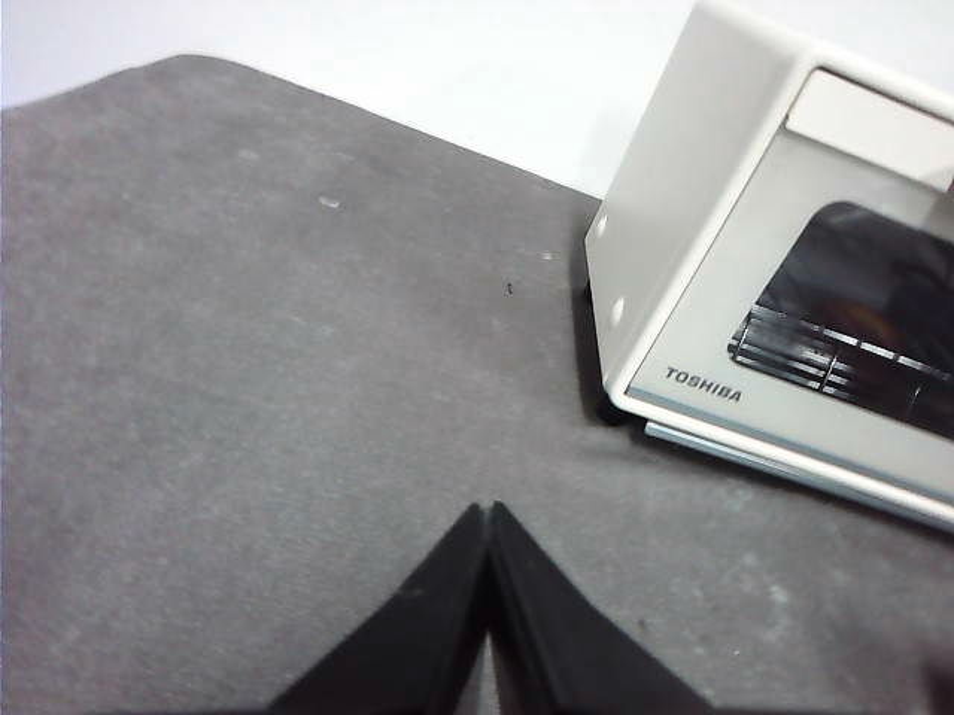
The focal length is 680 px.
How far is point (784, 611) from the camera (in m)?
0.310
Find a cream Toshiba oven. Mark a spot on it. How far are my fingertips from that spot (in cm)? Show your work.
Where the fingertips would meet: at (493, 520), depth: about 12.3 cm
Cream Toshiba oven: at (769, 239), depth: about 29.7 cm
Forward = object depth - fingertip depth = 29.7 - 12.3 = 17.4 cm
Right of the fingertips: about 12.2 cm
Down from the fingertips: about -8.2 cm
Distance = sqrt(forward^2 + right^2 + down^2) = sqrt(17.4^2 + 12.2^2 + (-8.2)^2) = 22.8 cm
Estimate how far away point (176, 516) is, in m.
0.243
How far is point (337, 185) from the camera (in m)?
0.524
